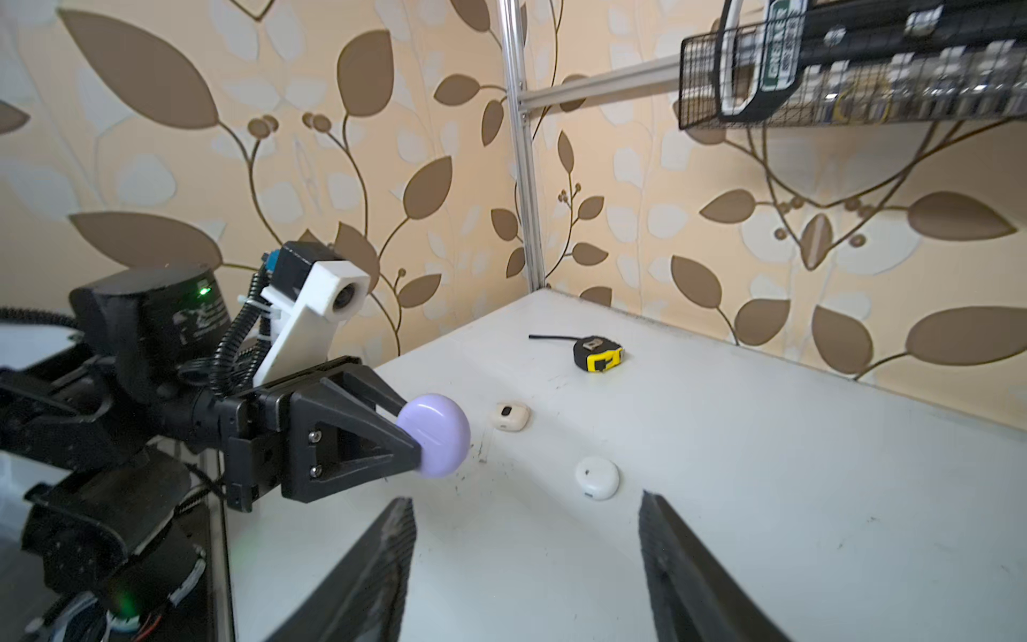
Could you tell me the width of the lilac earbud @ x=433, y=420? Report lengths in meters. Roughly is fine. approximately 0.03 meters
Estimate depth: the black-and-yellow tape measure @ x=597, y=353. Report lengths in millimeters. approximately 590 millimeters
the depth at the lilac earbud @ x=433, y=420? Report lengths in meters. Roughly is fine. approximately 0.23 meters
